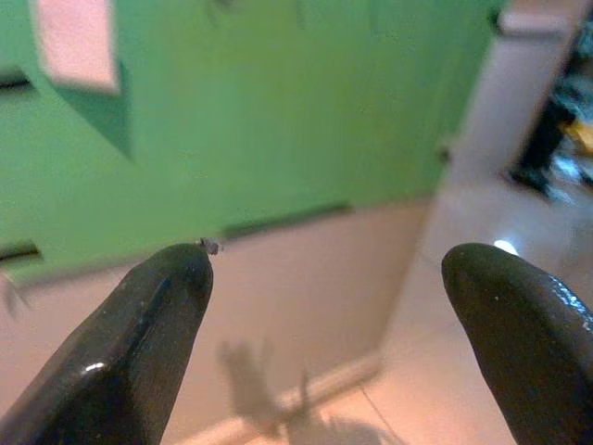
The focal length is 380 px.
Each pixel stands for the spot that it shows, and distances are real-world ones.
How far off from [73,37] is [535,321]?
0.300 meters

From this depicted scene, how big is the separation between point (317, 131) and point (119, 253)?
0.780ft

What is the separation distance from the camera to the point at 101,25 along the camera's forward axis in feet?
0.838

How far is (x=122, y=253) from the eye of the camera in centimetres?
36.6

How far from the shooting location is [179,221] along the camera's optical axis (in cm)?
38.0

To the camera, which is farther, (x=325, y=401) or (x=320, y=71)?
(x=325, y=401)

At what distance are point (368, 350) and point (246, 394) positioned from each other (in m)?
0.282

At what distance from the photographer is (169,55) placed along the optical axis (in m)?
0.298

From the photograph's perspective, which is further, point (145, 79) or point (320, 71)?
point (320, 71)

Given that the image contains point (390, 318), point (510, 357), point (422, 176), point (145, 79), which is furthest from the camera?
point (390, 318)

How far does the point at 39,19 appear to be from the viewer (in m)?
0.240

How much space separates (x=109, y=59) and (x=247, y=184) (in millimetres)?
173

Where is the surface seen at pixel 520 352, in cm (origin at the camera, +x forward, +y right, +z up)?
(7.1, 4.2, -2.5)

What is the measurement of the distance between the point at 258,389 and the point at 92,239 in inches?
17.07

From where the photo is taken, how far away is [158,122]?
1.048 feet

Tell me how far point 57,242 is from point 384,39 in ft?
1.220

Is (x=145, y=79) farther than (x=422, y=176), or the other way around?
(x=422, y=176)

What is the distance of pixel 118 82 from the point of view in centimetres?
28.8

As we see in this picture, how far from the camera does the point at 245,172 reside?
0.392 meters

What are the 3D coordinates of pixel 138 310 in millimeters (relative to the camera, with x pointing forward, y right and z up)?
(67, -28, -16)

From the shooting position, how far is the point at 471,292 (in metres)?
0.088

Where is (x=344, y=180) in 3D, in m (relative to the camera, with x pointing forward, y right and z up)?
(0.474, 0.057, 0.052)

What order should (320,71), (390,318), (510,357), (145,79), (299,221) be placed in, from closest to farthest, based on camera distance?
(510,357) < (145,79) < (320,71) < (299,221) < (390,318)
